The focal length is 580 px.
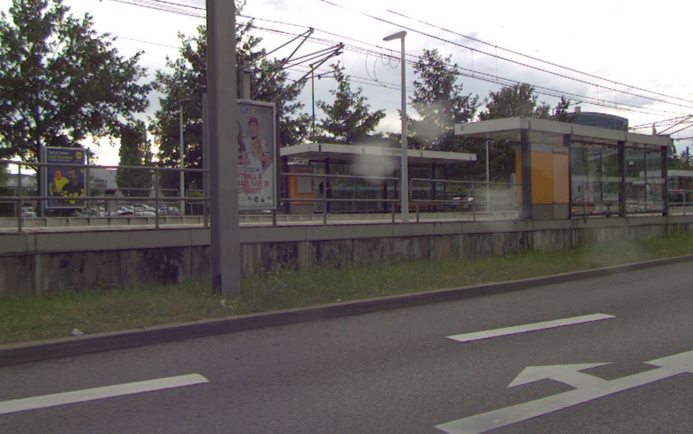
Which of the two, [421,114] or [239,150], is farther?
[421,114]

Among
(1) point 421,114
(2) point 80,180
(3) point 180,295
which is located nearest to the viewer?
(3) point 180,295

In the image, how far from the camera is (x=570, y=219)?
1804 centimetres

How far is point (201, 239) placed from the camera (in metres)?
9.10

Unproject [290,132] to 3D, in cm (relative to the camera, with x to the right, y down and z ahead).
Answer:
(-371, -530, 3730)

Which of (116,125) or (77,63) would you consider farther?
(116,125)

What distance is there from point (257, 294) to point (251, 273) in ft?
5.08

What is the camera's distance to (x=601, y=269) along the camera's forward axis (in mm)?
12759

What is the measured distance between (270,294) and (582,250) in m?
9.95

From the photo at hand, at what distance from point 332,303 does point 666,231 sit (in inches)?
686

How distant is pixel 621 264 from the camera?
1397cm

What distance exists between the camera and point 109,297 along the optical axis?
668 cm

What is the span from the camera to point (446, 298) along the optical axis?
29.1ft

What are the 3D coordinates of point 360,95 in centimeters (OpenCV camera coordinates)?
(105, -937, 4661)

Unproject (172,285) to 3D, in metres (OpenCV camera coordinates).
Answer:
(-2.43, 0.92, 7.87)

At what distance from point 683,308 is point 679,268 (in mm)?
5258

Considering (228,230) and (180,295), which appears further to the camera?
(228,230)

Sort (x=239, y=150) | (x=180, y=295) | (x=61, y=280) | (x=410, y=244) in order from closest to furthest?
(x=180, y=295)
(x=61, y=280)
(x=239, y=150)
(x=410, y=244)

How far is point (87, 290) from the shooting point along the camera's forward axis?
7.13 metres

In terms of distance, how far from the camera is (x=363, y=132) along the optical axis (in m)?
46.2

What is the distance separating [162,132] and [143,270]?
27131 mm

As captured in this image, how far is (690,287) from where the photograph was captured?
10.6 meters

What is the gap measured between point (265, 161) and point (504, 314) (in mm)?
4710
